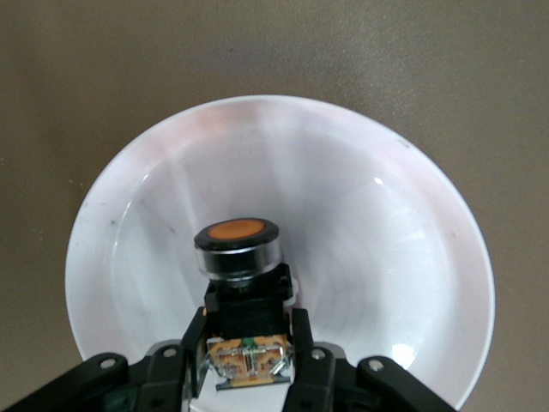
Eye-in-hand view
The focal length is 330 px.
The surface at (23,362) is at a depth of 189 mm.
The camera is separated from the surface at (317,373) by 105 mm.
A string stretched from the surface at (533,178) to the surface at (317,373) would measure 118 mm.
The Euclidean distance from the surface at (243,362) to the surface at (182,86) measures 119 mm.
